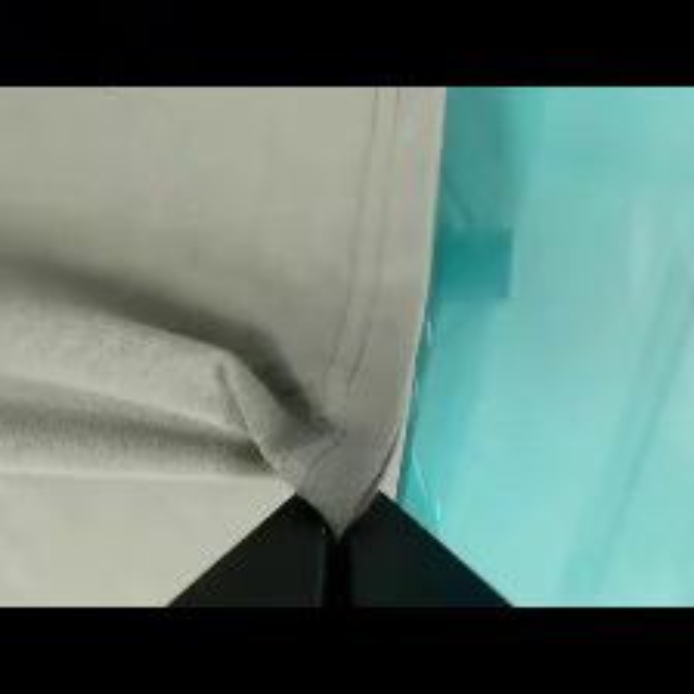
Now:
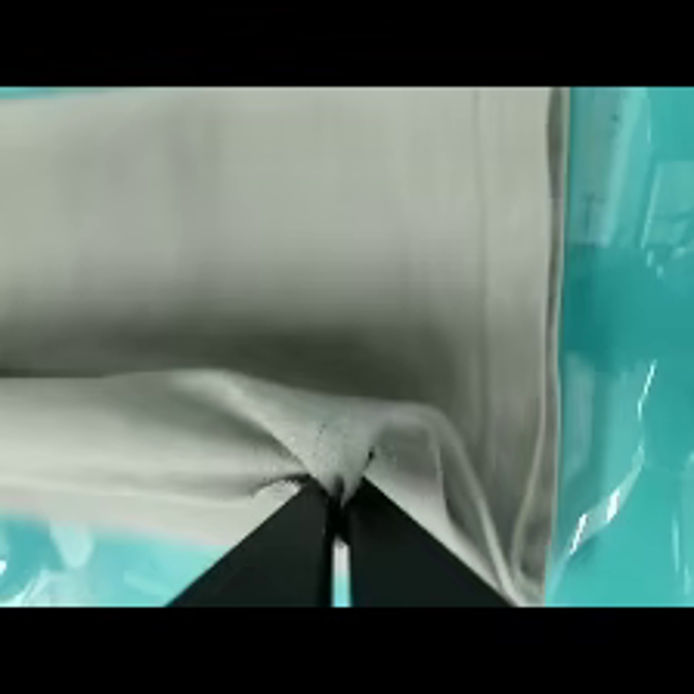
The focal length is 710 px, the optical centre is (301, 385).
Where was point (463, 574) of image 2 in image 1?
on the gripper
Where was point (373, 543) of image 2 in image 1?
on the gripper
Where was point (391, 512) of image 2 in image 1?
on the gripper
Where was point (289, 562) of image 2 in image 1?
on the gripper
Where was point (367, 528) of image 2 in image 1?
on the gripper
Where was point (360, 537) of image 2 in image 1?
on the gripper
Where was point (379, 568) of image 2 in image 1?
on the gripper
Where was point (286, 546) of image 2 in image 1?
on the gripper
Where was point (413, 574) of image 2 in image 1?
on the gripper
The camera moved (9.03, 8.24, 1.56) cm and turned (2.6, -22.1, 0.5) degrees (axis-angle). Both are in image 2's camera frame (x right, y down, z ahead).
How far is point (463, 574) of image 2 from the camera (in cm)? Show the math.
In image 1: it moves with the camera, so can't triangulate
Depth by eye ~ 11.3 cm
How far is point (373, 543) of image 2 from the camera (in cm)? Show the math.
In image 1: it moves with the camera, so can't triangulate
Depth by eye ~ 12.7 cm
